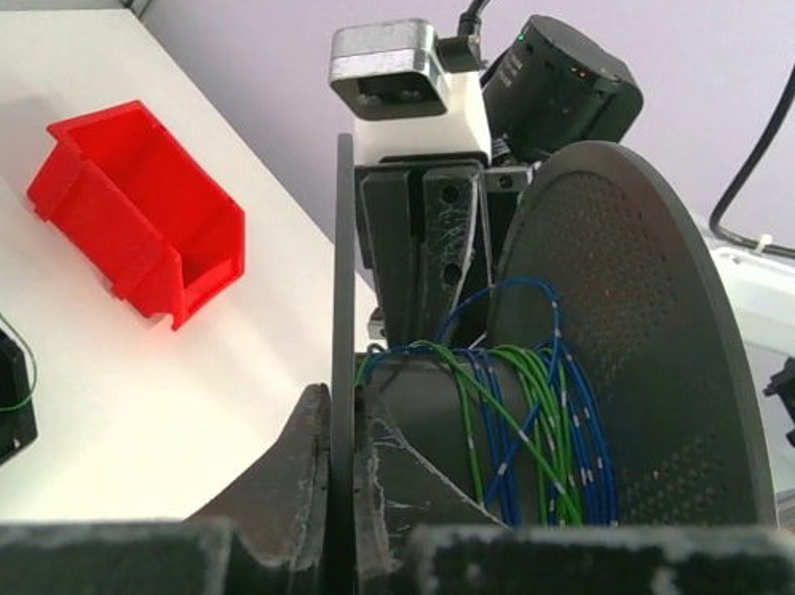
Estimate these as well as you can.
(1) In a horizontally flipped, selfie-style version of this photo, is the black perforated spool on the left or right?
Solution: left
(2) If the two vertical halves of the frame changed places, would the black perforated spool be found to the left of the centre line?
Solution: yes
